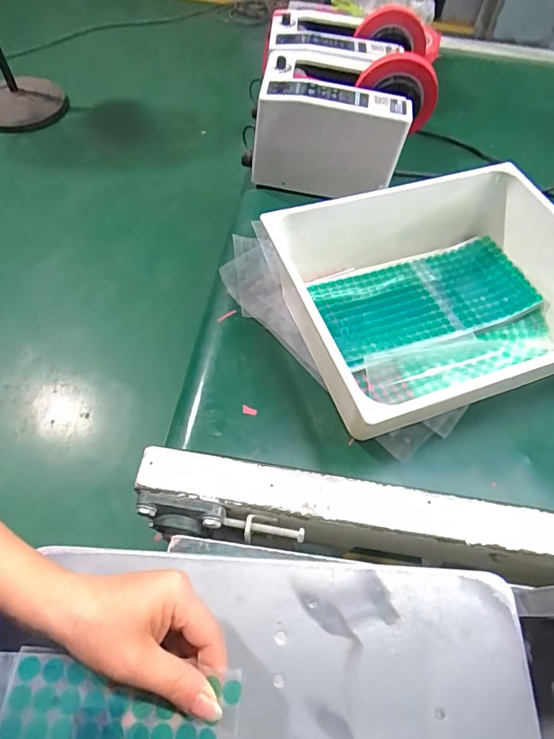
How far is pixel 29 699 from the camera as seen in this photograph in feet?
0.79

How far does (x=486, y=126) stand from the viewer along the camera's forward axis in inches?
36.20

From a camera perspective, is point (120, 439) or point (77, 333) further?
point (77, 333)

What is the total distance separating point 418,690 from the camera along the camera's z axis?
28.9 cm

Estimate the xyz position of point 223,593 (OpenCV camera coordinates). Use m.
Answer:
(-0.037, 0.154, 0.308)

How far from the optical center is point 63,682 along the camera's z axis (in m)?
0.25

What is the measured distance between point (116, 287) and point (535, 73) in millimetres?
1265

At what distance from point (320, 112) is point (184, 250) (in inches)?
42.63

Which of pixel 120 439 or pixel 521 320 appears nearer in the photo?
pixel 521 320

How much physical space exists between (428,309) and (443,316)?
0.02m

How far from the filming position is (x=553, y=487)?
19.37 inches

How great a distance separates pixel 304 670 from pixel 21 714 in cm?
16.2

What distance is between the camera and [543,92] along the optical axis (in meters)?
0.90

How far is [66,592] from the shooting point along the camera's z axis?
9.89 inches

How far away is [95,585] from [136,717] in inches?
2.84

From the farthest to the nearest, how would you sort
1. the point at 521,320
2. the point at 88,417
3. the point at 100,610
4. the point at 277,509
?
the point at 88,417 > the point at 521,320 > the point at 277,509 > the point at 100,610

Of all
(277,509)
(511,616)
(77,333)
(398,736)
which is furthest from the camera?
(77,333)

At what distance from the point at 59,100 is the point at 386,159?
1.85 metres

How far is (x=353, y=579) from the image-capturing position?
0.32 meters

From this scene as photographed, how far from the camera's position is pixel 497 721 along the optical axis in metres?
0.28

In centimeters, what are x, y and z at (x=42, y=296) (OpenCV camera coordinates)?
(-80.0, -24.9, 153.6)

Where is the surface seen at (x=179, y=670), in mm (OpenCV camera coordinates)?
(-53, 163, 243)
